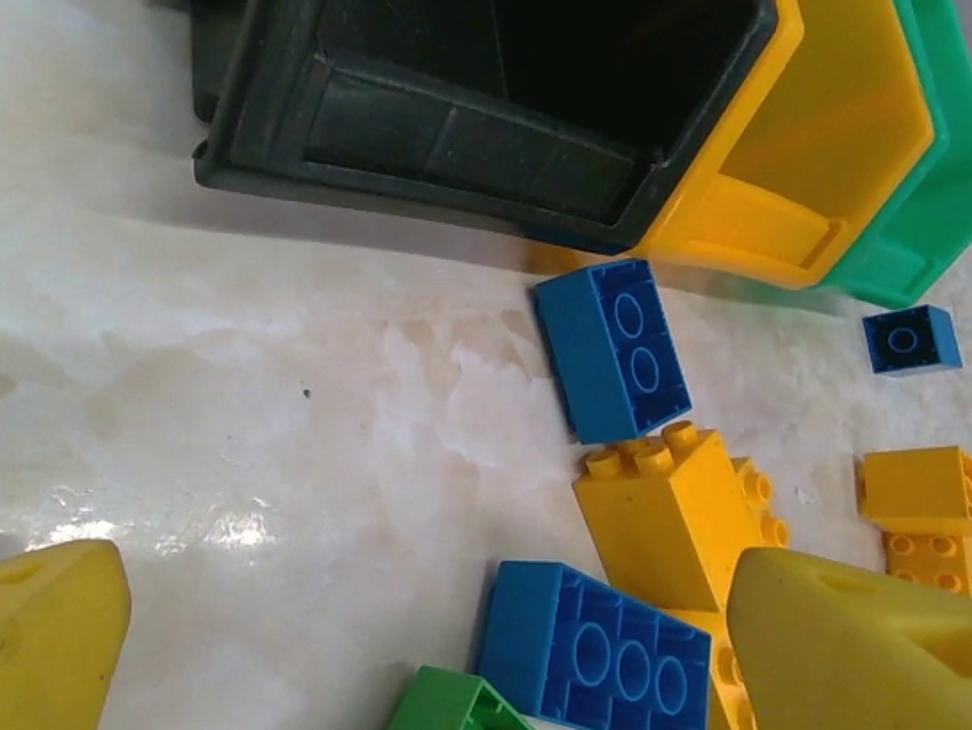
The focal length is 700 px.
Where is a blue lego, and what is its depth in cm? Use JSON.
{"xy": [613, 346], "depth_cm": 18.7}
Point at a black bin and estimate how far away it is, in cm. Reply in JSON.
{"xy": [399, 123], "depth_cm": 13.1}
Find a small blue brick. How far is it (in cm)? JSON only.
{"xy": [910, 337], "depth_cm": 36.7}
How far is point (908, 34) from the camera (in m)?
0.247
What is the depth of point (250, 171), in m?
0.119
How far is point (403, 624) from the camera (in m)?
0.153
